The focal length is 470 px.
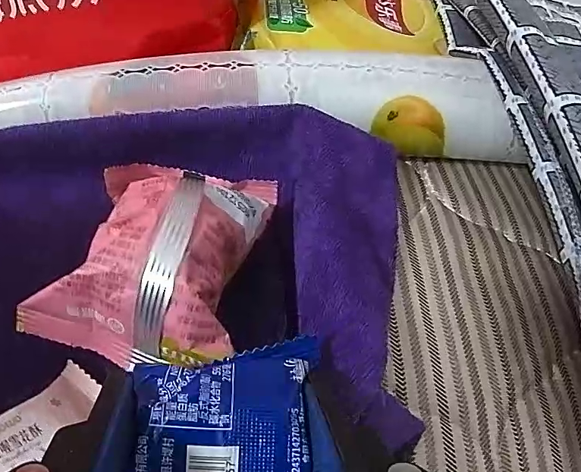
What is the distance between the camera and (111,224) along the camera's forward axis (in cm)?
14.0

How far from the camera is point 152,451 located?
0.10m

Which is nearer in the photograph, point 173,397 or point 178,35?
point 173,397

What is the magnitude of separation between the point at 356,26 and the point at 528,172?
0.14m

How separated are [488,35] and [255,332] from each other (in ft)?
0.72

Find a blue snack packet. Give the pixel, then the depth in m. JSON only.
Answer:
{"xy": [223, 461], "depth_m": 0.099}

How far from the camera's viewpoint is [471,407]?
0.530 ft

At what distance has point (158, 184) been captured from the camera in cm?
14.8

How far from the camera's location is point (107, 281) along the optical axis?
131 mm

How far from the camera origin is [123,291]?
0.13 meters

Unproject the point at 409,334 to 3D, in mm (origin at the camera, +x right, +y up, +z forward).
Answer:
(49, -39, 183)

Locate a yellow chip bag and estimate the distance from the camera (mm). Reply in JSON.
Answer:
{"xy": [344, 17], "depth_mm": 278}

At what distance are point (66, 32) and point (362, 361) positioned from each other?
23.5 centimetres

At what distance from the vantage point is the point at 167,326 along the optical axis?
0.429ft

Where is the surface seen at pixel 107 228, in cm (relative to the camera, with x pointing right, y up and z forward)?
(-5.8, 0.3, 14.0)

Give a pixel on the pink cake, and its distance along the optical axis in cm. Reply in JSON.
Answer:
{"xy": [155, 264], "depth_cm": 13.0}

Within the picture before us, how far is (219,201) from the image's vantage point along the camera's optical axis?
0.513 feet

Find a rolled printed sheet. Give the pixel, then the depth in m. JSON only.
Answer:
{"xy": [185, 89], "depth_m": 0.214}

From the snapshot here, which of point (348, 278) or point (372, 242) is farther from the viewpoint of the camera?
point (372, 242)

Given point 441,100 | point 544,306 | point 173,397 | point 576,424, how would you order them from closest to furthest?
point 173,397 < point 576,424 < point 544,306 < point 441,100

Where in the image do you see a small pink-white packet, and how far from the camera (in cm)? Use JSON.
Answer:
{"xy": [3, 438], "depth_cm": 11.1}

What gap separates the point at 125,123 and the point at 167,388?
0.15 metres
